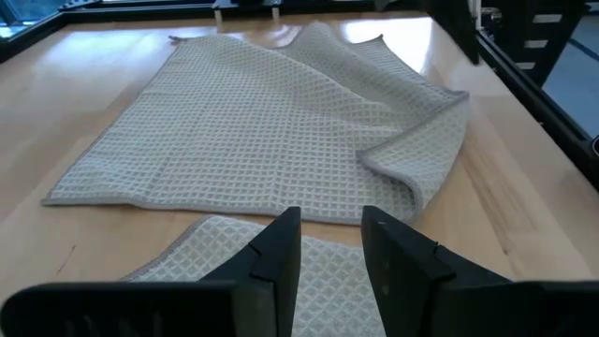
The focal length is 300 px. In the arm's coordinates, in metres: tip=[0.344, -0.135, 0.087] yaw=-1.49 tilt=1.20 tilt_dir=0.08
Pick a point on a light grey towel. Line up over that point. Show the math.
Light grey towel: pixel (306, 124)
Spot straight below the gripper: (322, 324)
Gap right in the image ≈ -0.007 m
Gap up in the image ≈ 0.200 m
Image right, in the arm's axes = (cos(yaw), sin(yaw)) = (cos(-1.49), sin(-1.49)) = (0.081, -0.997)
Image up, in the arm's axes = (-sin(yaw), cos(yaw)) = (0.997, 0.081)
Move = gap right × image right + gap up × image up = -0.007 × (0.081, -0.997) + 0.200 × (0.997, 0.081) = (0.199, 0.023) m
New position = tip + move = (0.344, -0.135) + (0.199, 0.023) = (0.543, -0.112) m
Length of the move = √(0.199² + 0.023²) = 0.200 m
Lined up before moving (within 0.02 m)? 0.200 ≥ 0.02, so no
